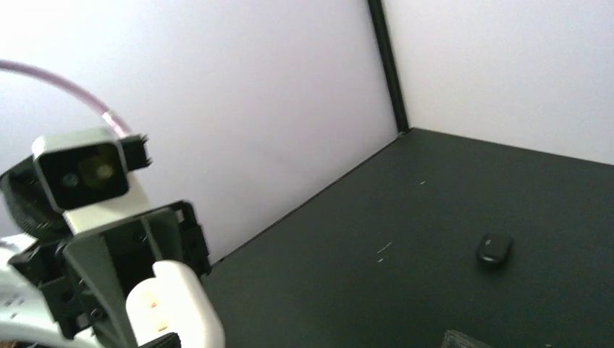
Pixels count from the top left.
Q: Estimate how far from the lens pixel [329, 169] is. In centimetres, please. No need to be exact. Spell it out.
A: Eighty-seven centimetres.
Q: Which object has the greater depth, pixel [315, 312] or pixel [229, 211]?
A: Pixel [229, 211].
Q: If you measured from the camera, how much farther would pixel [389, 190] be than pixel [114, 49], in centimetres? No need to be exact. Spell it out.
A: Fourteen centimetres.
